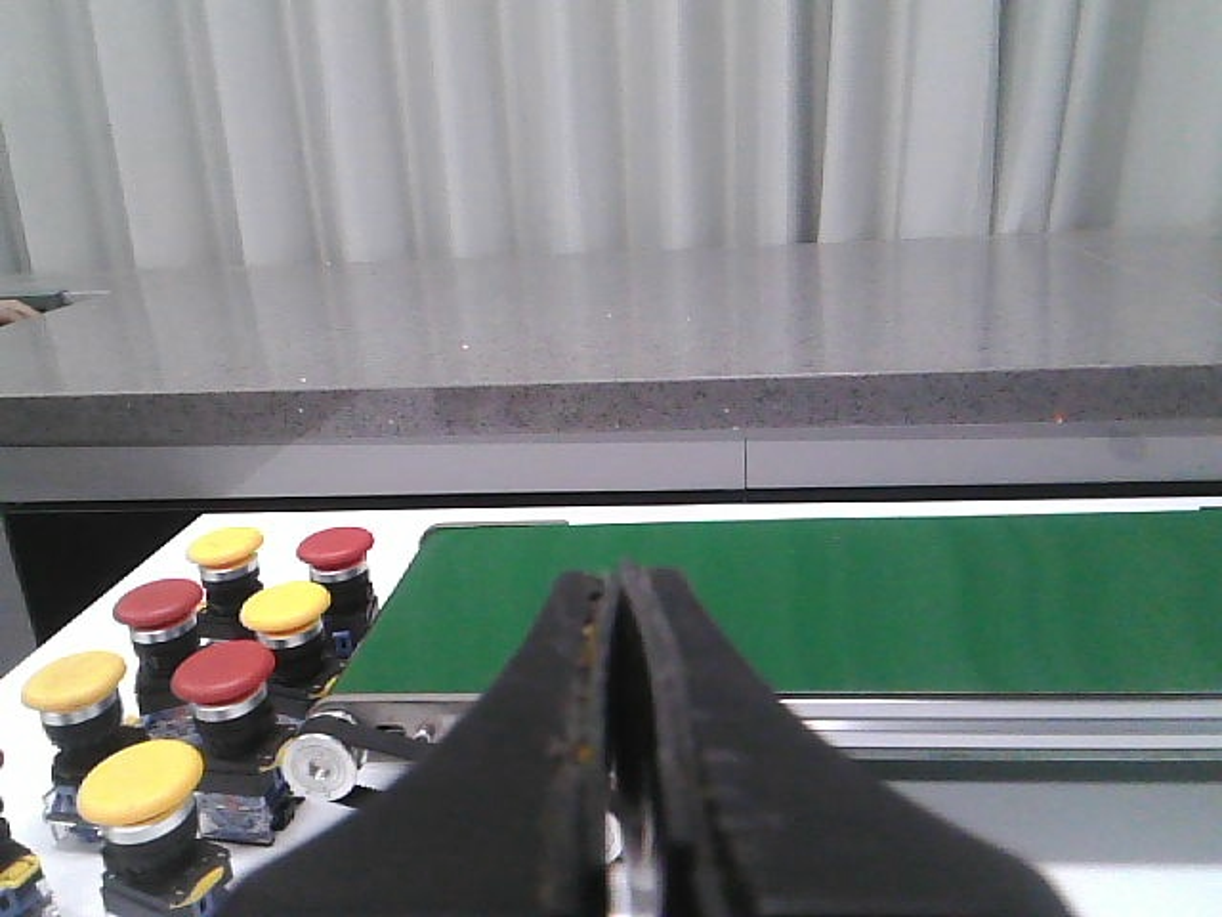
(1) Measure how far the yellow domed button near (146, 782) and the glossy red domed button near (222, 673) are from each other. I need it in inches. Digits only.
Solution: 2.5
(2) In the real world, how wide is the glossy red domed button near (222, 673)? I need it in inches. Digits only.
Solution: 1.5
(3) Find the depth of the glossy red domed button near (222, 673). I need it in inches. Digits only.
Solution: 14.6
